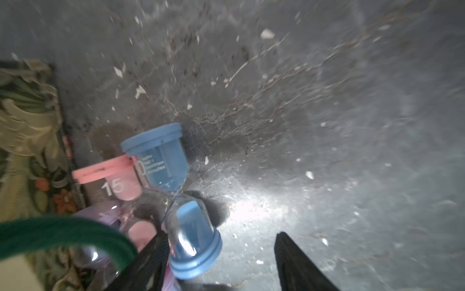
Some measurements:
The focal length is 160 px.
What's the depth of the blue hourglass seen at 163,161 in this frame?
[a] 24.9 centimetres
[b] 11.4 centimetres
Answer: [b]
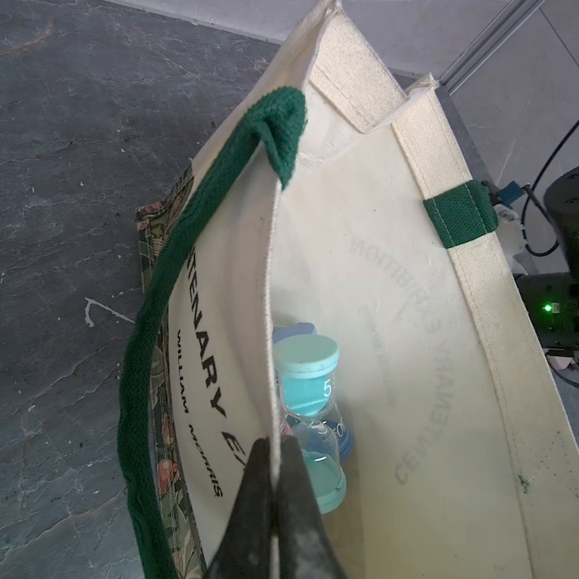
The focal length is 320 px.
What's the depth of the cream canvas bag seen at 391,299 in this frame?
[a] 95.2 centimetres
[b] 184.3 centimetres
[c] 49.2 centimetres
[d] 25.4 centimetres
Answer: [d]
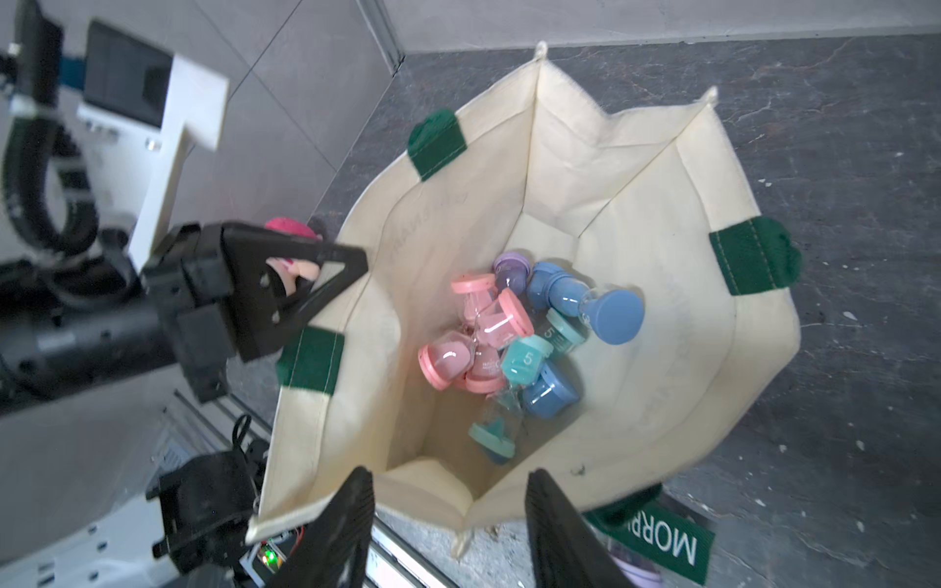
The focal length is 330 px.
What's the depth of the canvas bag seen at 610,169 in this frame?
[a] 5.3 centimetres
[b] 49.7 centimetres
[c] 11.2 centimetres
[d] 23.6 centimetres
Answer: [d]
